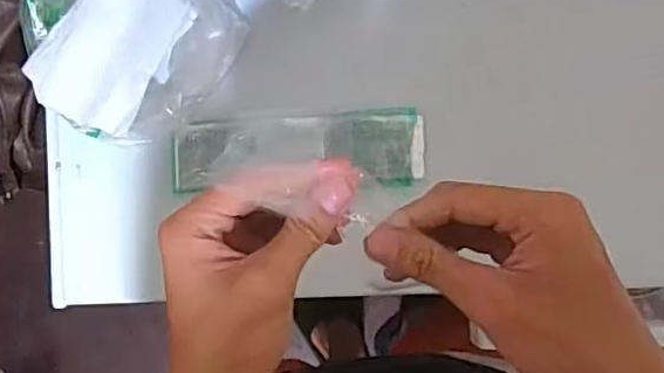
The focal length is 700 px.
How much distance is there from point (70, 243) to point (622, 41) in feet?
1.570

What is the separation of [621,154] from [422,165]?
0.159m

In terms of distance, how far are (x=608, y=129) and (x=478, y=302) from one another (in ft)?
1.064

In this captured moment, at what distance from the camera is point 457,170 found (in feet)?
2.015

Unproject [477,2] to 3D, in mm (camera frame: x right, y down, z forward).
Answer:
(112, -149, 586)

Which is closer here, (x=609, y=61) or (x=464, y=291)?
(x=464, y=291)

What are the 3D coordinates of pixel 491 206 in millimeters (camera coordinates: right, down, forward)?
(72, 9, 351)

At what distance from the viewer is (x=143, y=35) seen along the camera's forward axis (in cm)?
52.0

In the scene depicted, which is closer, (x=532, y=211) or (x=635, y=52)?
(x=532, y=211)

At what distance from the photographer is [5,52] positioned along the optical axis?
0.591 m

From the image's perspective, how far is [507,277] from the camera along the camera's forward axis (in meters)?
0.339

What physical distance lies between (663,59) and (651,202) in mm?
114

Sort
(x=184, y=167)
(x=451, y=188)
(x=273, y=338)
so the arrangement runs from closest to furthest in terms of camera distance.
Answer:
(x=273, y=338)
(x=451, y=188)
(x=184, y=167)

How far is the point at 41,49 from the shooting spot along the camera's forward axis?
0.516 m

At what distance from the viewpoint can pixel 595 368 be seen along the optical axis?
1.080ft

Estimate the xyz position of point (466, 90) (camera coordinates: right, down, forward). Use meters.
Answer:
(0.107, -0.081, 0.605)

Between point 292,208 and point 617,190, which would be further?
point 617,190

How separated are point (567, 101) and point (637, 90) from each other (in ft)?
0.167

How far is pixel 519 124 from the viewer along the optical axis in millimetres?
611

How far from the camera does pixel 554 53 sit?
0.602 meters

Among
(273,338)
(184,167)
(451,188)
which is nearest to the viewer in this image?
(273,338)

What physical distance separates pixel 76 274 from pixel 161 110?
0.167 meters

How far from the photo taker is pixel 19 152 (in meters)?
0.659
